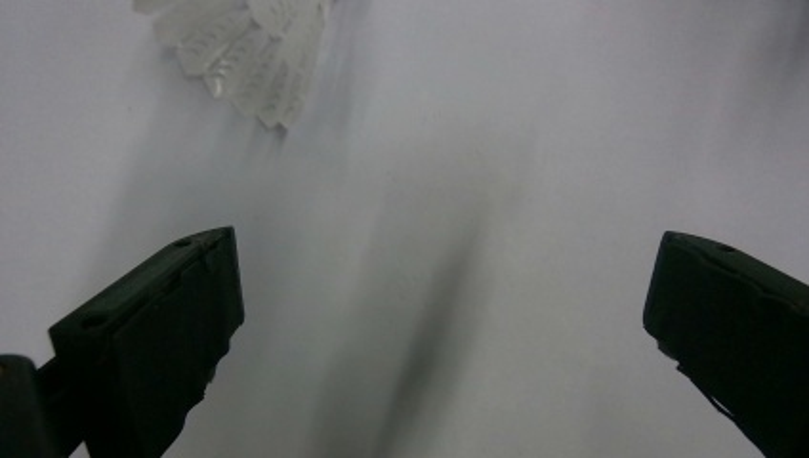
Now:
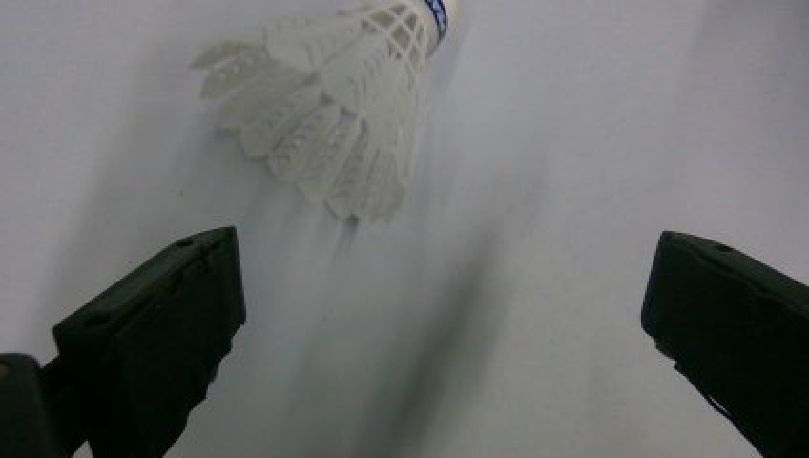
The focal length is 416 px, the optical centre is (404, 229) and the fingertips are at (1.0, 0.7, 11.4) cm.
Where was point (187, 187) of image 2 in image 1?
[133, 102]
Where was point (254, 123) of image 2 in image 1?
[189, 42]
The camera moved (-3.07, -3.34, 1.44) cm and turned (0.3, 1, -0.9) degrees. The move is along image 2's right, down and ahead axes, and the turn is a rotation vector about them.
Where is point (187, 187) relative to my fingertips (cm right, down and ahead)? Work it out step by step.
Same point in image 1: (133, 102)
Lens distortion: small
With the camera's turn undone = (133, 102) rotated by (-0.3, -1, 0.9) degrees = (125, 99)
Shift in y = 99 - 187 = -88 px
Pixels from centre = 99 - 229 = -130 px
Depth = (focal length * move down - pixels from centre * move ahead) / shift = (416 * (-3.34) - (-130) * 1.44) / (-88) = (-1389.44 - (-187.2)) / (-88) = -1202.24 / (-88) = 13.7 cm
Right of the camera = (x - centre x) * depth / focal length = (187 - 404) * 13.7 / 416 = -7.1 cm
Down from the camera = (y - centre y) * depth / focal length = (187 - 229) * 13.7 / 416 = -1.4 cm
From the fingertips = (right, down, depth) - fingertips = (-7.1, -1.4, 13.7) - (1.0, 0.7, 11.4) = (-8.1, -2.1, 2.3) cm
Would closing now pinch that exact spot? no
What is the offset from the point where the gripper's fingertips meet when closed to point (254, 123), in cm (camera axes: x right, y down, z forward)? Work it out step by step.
Same point in image 1: (189, 42)
Lens distortion: small
With the camera's turn undone = (189, 42) rotated by (-0.3, -1, 0.9) degrees = (183, 39)
Shift in y = 39 - 123 = -84 px
Pixels from centre = 39 - 229 = -190 px
Depth = (focal length * move down - pixels from centre * move ahead) / shift = (416 * (-3.34) - (-190) * 1.44) / (-84) = (-1389.44 - (-273.6)) / (-84) = -1115.84 / (-84) = 13.3 cm
Right of the camera = (x - centre x) * depth / focal length = (254 - 404) * 13.3 / 416 = -4.8 cm
Down from the camera = (y - centre y) * depth / focal length = (123 - 229) * 13.3 / 416 = -3.4 cm
From the fingertips = (right, down, depth) - fingertips = (-4.8, -3.4, 13.3) - (1.0, 0.7, 11.4) = (-5.8, -4.1, 1.9) cm
Would closing now pinch that exact spot? no
